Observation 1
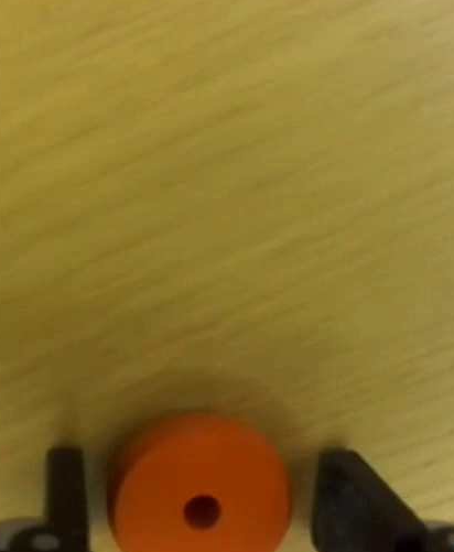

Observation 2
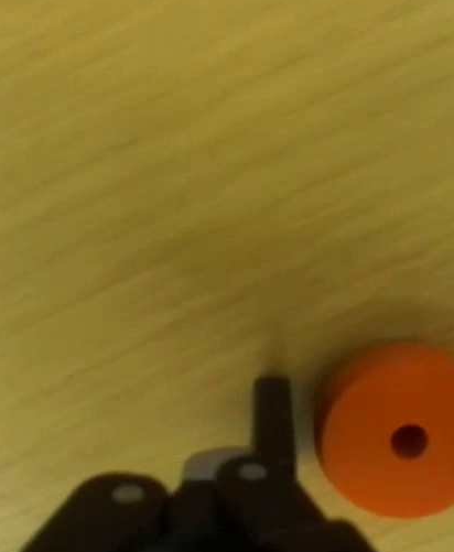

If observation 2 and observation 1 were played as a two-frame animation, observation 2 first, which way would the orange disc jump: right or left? Left
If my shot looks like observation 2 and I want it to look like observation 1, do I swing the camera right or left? Right
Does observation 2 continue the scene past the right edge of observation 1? No
